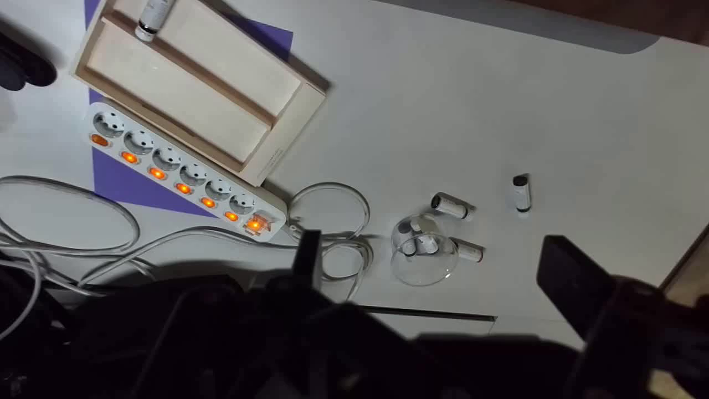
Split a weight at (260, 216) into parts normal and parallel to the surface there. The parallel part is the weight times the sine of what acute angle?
7 deg
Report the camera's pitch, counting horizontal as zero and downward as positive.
56 deg
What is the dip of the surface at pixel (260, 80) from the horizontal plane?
1 deg
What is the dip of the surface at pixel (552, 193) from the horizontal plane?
0 deg
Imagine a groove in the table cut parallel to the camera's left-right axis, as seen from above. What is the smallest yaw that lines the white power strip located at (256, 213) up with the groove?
40 deg
